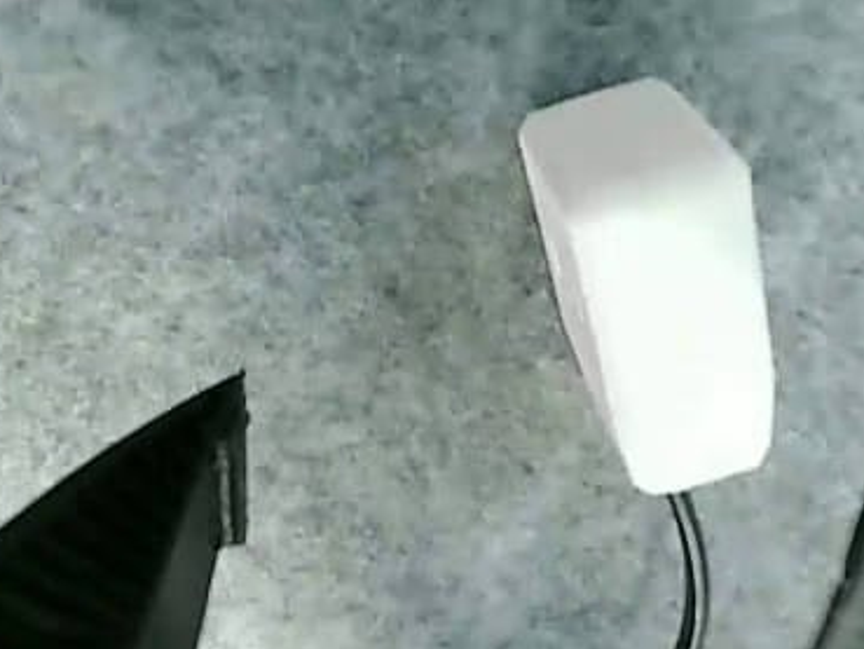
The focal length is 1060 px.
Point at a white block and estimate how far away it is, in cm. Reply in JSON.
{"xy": [652, 287], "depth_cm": 11.6}
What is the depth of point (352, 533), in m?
0.17
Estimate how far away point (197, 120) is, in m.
0.14
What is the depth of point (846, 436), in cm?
16.5
